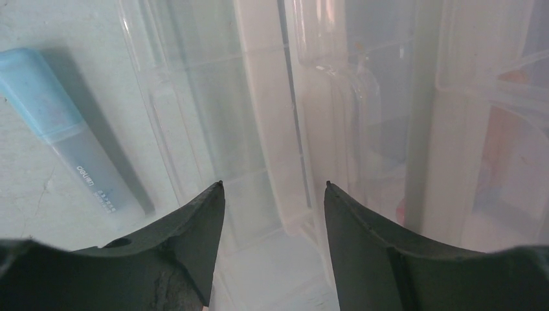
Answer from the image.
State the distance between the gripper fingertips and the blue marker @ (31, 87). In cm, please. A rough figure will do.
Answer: 13cm
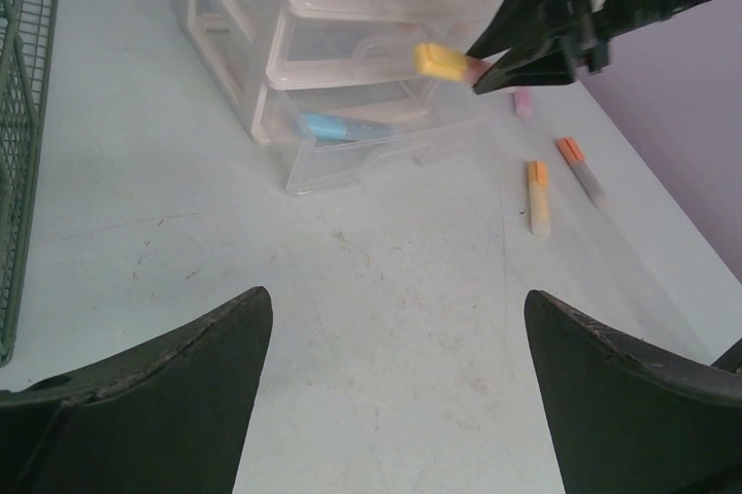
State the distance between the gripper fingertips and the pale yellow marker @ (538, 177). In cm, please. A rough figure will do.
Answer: 44cm
